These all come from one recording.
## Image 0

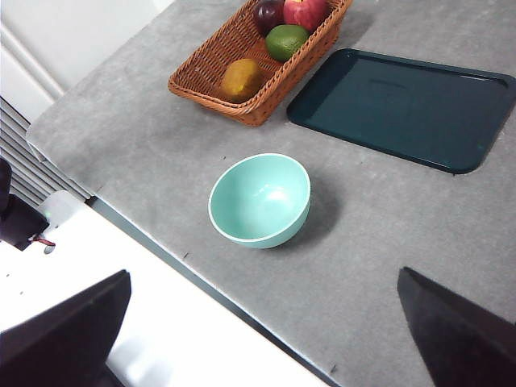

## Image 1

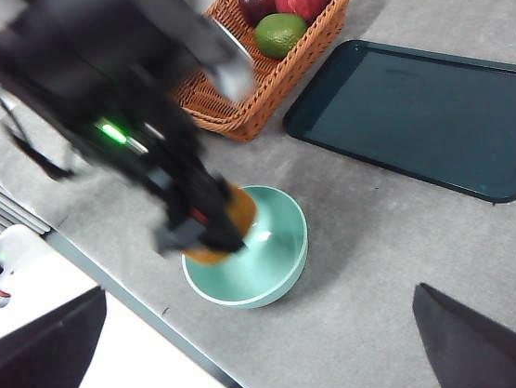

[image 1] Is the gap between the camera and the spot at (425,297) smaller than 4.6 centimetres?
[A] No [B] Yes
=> [A]
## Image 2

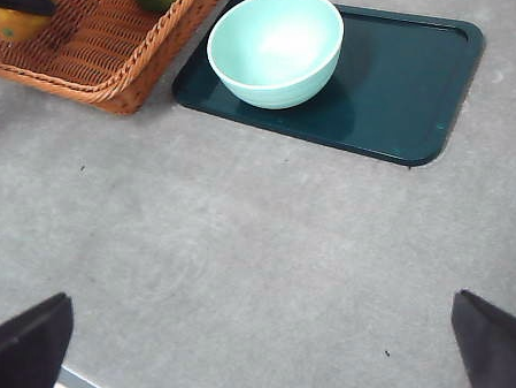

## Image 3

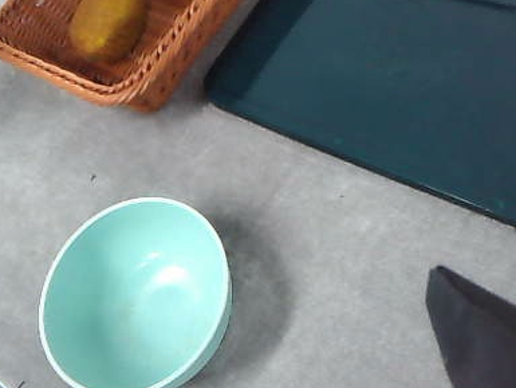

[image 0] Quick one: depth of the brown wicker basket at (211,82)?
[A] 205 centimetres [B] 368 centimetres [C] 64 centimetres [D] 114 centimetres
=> [C]
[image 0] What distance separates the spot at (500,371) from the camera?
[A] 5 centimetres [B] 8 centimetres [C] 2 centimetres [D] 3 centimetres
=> [B]
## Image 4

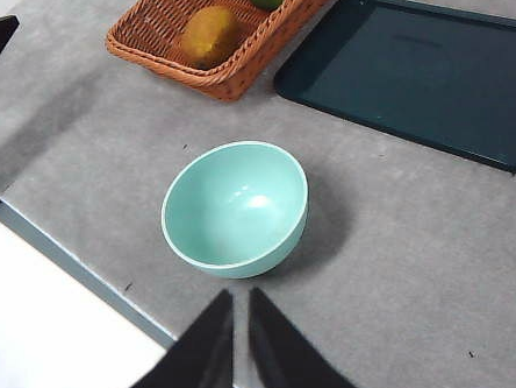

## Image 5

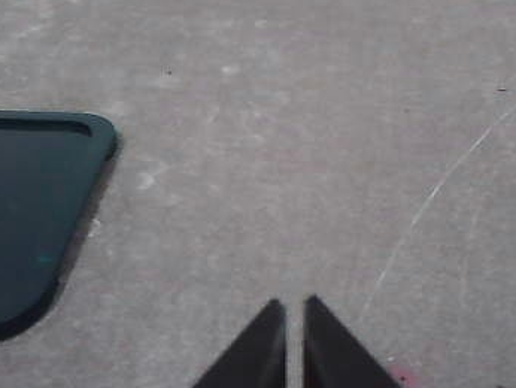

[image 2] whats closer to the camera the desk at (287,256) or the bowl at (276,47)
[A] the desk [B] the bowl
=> [A]
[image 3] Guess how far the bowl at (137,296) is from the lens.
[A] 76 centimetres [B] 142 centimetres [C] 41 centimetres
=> [C]
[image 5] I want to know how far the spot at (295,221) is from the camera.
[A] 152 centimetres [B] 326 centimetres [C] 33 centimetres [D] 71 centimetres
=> [C]
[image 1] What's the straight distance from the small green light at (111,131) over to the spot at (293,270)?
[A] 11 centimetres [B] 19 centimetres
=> [B]
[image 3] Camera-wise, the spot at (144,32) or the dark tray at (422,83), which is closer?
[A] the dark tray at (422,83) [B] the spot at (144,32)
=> [A]
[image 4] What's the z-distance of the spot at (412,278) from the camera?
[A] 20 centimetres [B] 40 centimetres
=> [B]
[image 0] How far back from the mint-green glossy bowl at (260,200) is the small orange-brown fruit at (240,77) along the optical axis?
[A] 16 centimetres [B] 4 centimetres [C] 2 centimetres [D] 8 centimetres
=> [D]
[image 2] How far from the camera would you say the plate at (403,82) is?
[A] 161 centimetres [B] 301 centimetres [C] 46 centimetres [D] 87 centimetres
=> [C]
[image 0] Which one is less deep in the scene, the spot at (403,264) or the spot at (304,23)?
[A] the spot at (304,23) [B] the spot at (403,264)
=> [B]
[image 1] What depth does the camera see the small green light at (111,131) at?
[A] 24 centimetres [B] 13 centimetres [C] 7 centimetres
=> [A]
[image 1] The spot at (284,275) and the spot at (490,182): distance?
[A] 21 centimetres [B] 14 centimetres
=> [A]
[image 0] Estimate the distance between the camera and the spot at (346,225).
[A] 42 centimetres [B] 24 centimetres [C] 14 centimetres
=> [A]
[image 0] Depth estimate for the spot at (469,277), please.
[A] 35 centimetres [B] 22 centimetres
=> [A]
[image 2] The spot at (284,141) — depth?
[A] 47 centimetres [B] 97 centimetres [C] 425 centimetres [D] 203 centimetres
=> [A]
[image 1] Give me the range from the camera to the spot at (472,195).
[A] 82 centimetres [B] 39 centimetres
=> [B]
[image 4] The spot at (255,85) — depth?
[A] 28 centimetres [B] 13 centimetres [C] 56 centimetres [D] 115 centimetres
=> [C]
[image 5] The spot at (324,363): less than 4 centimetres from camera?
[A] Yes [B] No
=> [B]
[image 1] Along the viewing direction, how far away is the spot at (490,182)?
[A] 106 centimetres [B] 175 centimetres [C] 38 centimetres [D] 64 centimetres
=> [C]
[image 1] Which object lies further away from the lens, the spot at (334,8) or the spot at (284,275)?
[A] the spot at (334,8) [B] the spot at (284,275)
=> [A]
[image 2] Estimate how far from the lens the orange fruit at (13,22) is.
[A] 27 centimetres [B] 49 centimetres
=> [B]
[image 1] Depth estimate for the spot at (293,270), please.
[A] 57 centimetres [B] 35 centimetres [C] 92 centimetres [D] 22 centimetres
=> [B]
